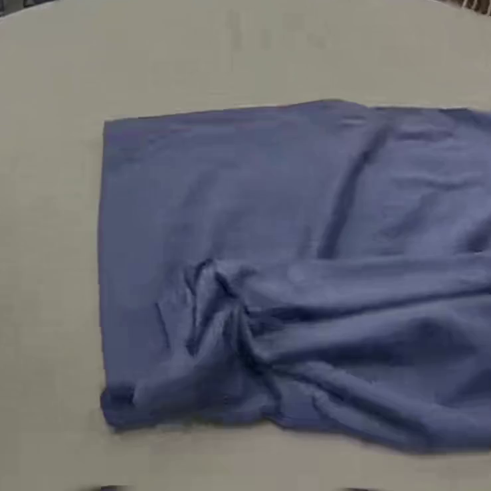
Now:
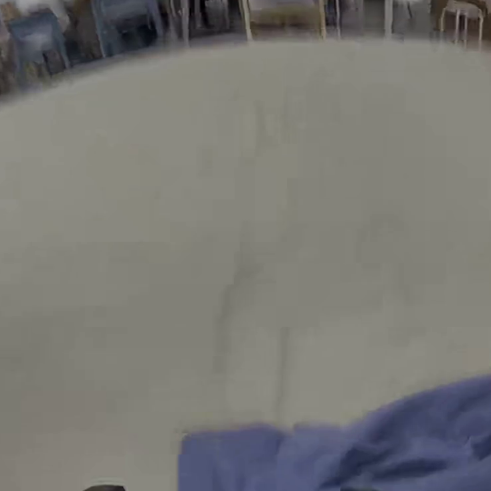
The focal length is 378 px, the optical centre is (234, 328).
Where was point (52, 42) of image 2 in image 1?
out of view
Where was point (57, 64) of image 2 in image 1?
out of view
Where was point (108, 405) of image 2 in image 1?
out of view
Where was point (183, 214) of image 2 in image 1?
[119, 119]
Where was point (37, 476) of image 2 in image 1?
out of view
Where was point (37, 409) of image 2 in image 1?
out of view
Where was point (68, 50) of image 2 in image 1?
out of view
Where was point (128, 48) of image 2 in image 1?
out of view
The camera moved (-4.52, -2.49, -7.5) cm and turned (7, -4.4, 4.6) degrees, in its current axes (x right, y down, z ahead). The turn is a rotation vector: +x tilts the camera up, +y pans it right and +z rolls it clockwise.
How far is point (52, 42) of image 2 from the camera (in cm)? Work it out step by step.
Match in image 1: out of view, so can't triangulate
Depth ≈ 224.1 cm
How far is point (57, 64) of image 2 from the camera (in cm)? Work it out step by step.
Match in image 1: out of view, so can't triangulate
Depth ≈ 270.0 cm
